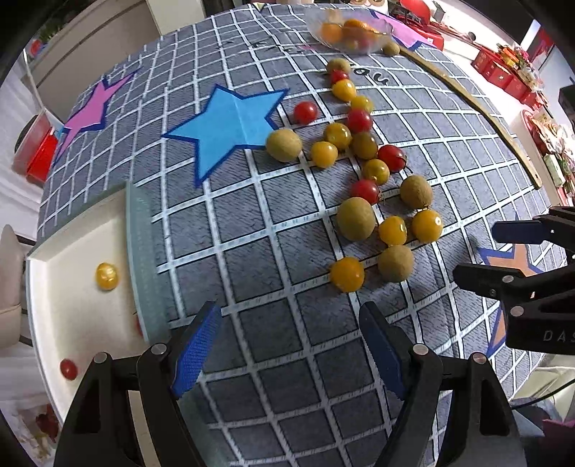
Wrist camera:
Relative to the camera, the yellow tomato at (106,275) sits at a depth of 12 cm.
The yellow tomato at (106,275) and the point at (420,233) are 23 cm apart.
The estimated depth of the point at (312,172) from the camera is 16 cm.
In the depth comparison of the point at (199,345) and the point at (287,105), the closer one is the point at (199,345).
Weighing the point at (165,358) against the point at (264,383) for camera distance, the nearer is the point at (165,358).
